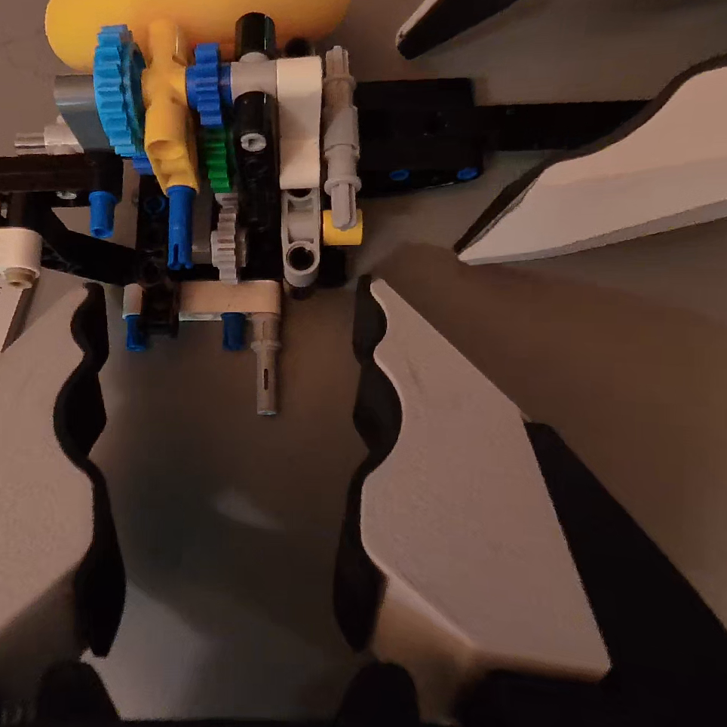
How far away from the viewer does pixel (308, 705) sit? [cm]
13.5 cm
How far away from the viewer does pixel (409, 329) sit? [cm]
11.9 cm
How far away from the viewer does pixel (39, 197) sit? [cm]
11.3 cm
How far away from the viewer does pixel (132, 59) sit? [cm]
9.6 cm
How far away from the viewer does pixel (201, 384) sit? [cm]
14.6 cm
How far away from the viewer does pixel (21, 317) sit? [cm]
14.4 cm
